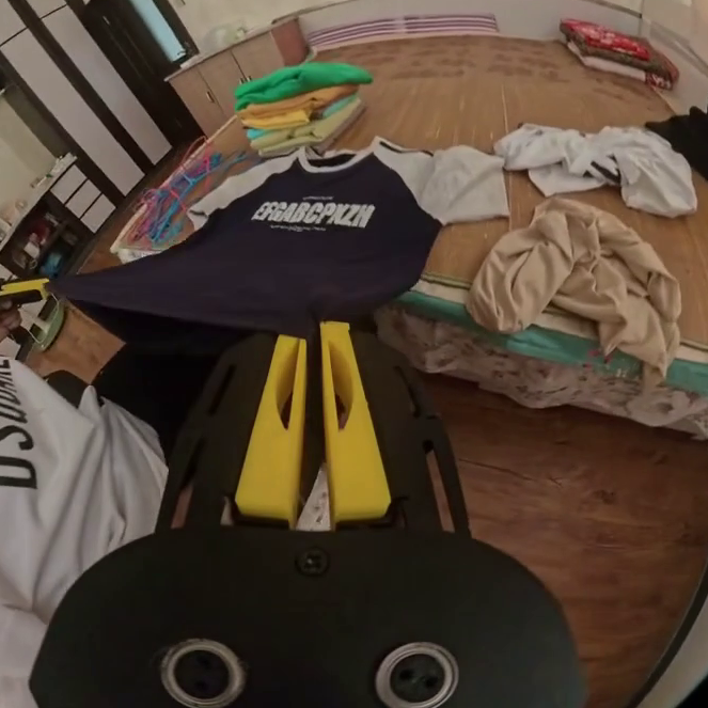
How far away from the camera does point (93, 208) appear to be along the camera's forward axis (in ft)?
6.517

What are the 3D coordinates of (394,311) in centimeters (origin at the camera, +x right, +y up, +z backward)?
(7.1, 7.3, -51.2)

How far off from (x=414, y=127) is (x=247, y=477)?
3.018 feet

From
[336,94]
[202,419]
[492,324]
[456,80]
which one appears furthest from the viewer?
[456,80]

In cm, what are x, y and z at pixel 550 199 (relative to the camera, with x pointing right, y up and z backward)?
(40.6, 29.3, -48.4)

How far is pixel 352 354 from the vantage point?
0.100 m

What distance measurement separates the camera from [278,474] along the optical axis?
0.066m

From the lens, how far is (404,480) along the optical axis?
0.068 m

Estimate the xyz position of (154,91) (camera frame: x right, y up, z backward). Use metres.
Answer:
(-1.982, 2.722, -1.865)

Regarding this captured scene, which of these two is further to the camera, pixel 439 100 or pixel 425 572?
pixel 439 100

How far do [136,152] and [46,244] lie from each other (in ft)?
4.470

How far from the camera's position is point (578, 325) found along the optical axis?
390mm

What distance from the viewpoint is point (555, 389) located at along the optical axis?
19.66 inches

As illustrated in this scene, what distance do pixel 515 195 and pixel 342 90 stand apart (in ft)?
1.728

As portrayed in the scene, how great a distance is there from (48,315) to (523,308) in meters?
3.377

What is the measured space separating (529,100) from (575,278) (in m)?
0.773

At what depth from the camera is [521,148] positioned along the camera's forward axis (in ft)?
1.648

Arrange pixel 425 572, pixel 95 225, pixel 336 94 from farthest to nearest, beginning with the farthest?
1. pixel 95 225
2. pixel 336 94
3. pixel 425 572

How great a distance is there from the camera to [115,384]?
382 mm

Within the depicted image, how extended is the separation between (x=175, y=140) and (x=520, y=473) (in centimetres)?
410.5

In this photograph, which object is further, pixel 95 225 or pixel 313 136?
pixel 95 225

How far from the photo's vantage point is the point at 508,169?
1.710ft

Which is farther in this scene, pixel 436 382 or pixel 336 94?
pixel 436 382
